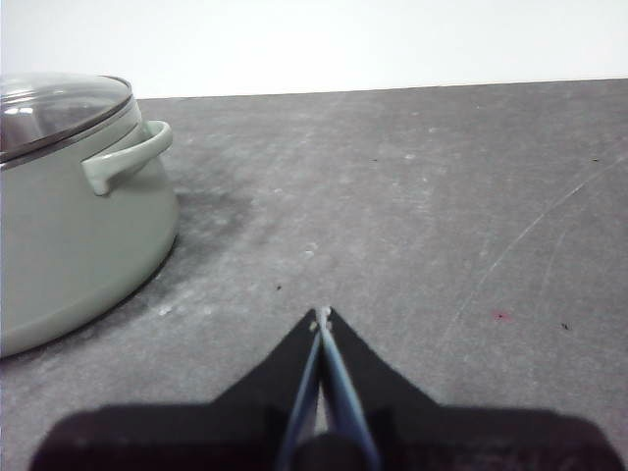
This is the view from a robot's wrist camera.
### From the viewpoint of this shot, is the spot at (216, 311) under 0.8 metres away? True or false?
True

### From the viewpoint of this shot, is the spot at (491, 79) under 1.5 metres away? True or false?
True

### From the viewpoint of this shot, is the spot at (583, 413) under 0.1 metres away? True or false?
False

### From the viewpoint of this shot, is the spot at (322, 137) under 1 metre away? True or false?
True

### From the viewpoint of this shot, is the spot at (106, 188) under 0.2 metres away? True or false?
False

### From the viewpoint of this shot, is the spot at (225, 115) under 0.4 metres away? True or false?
False

